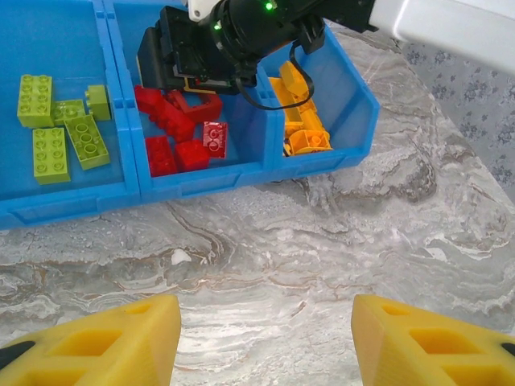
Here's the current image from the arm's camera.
> What's the left-right separation from the fingertips to the blue bin at (201, 181)?
left: 0.071 m
> the depth at the blue bin at (201, 181)?
0.352 m
